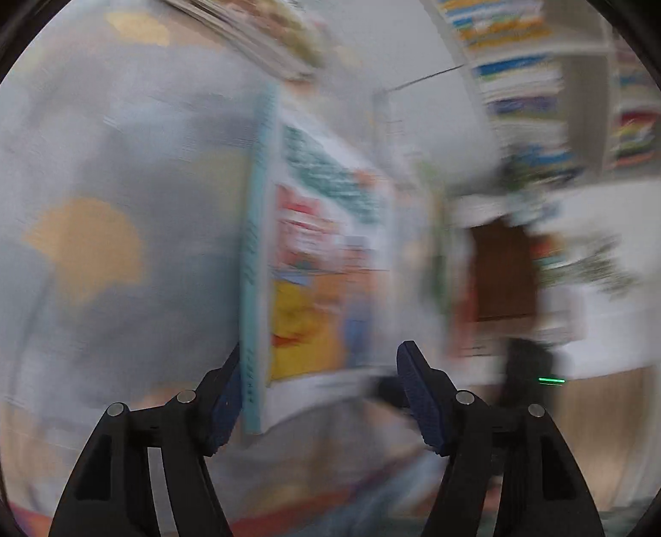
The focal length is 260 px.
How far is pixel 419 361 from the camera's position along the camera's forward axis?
0.306 ft

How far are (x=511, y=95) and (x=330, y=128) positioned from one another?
1.795 ft

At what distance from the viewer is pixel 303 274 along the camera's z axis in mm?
158

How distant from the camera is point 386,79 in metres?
0.427

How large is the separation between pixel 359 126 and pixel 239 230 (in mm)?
202

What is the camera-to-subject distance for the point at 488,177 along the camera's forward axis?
61.7cm

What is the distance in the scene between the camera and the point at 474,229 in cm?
74.5

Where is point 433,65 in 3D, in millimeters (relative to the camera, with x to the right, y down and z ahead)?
(205, -402, 373)

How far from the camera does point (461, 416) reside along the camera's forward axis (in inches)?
2.55

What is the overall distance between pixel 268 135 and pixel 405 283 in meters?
0.209

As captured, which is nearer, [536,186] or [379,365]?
[379,365]

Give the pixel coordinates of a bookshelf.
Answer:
(519, 51)

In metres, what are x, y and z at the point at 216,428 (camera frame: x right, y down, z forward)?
(-0.032, 0.045, 0.060)

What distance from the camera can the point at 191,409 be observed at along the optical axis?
0.203ft

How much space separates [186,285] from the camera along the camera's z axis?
0.344ft

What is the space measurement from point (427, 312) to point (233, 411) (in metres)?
0.309

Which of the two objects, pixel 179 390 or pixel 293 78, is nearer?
pixel 179 390
